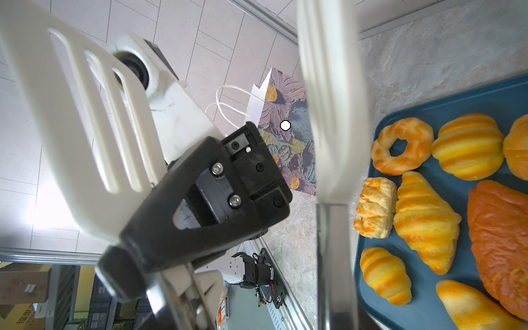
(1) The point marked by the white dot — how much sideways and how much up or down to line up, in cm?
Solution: right by 7.0 centimeters, up by 0.5 centimeters
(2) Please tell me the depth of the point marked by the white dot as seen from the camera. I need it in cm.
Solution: 38.3 centimeters
